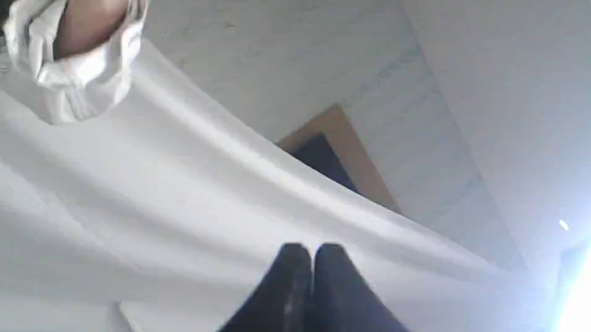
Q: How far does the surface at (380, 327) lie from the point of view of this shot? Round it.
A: about 3 inches
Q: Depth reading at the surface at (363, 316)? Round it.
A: about 3 inches
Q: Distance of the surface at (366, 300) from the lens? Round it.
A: about 4 inches
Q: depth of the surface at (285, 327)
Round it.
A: about 3 inches
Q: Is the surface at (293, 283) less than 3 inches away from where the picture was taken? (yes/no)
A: no
